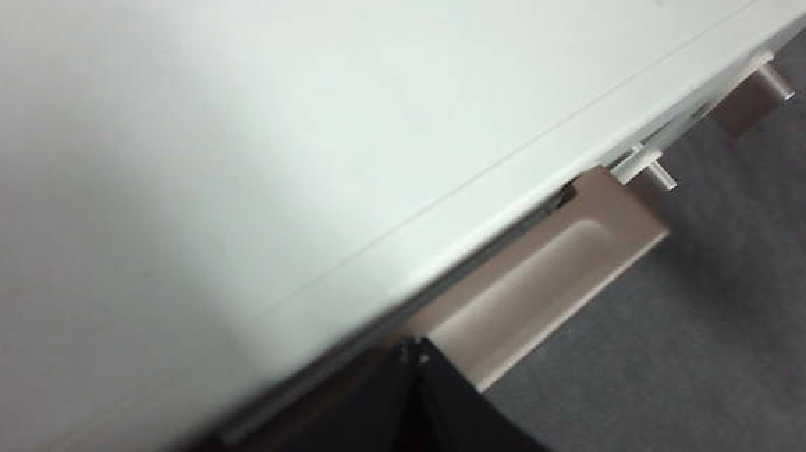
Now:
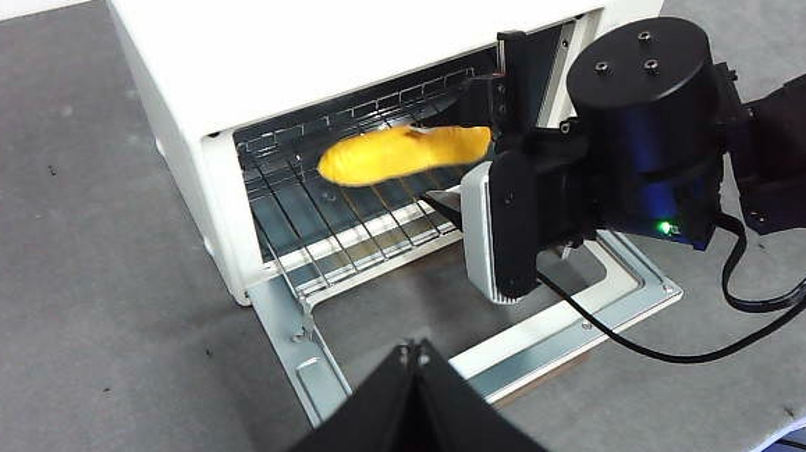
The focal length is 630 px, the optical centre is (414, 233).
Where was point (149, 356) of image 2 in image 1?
out of view
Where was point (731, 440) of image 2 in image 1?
out of view
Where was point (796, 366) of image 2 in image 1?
out of view
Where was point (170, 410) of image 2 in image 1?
out of view
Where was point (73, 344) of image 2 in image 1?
out of view
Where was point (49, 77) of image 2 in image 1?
out of view
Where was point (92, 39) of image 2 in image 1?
out of view
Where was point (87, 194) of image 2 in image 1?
out of view
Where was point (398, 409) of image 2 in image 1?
on the gripper
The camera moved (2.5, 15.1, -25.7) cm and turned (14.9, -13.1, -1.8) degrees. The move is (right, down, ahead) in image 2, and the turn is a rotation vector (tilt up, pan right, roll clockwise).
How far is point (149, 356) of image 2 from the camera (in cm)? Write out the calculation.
Match in image 1: out of view, so can't triangulate
Depth ~ 47.3 cm
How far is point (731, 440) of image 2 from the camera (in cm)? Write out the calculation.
Match in image 1: out of view, so can't triangulate
Depth ~ 45.2 cm
